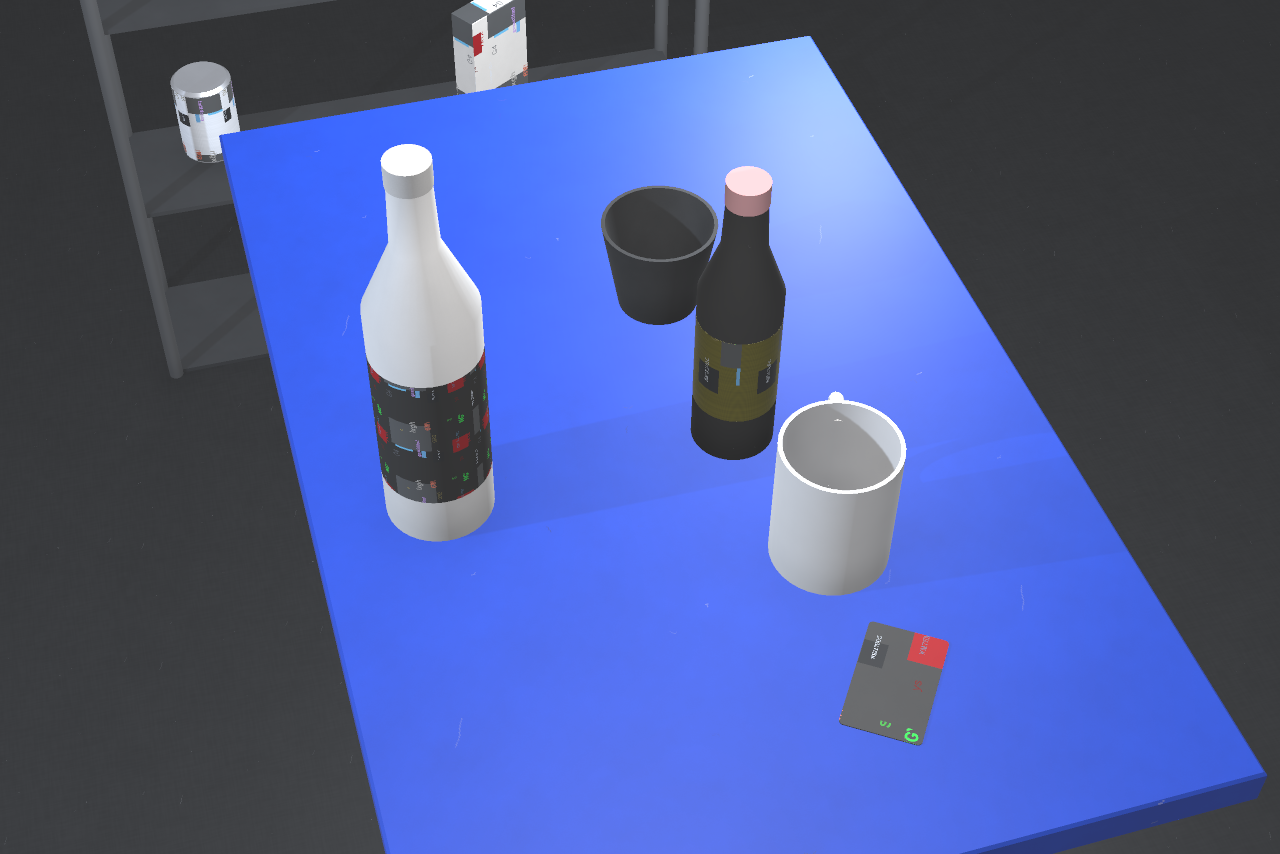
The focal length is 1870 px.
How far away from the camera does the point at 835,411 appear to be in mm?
1243

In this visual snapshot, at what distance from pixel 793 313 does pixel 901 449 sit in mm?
263

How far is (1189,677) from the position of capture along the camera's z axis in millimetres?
1214

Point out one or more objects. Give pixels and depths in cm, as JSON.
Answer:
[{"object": "bottle", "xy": [426, 365], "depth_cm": 116.3}, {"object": "cup", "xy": [658, 236], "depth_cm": 145.6}]

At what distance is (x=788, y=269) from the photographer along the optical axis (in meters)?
1.48

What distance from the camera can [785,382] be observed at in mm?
1395

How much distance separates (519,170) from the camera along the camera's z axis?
61.55 inches

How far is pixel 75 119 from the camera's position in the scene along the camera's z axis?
2.91m

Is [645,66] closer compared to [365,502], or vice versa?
[365,502]

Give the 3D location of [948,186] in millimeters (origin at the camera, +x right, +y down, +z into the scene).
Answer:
(465, -362, 2820)

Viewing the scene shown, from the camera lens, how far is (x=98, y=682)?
2.18 m

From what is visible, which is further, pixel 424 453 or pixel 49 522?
pixel 49 522

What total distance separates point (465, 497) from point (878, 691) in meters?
0.30

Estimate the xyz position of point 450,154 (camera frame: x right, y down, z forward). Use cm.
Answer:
(-16.0, -22.9, 157.7)

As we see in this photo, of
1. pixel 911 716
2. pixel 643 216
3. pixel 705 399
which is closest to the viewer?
pixel 911 716

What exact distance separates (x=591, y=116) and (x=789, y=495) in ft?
1.74

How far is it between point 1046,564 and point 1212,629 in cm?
106.6

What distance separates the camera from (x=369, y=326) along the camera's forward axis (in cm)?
116.0
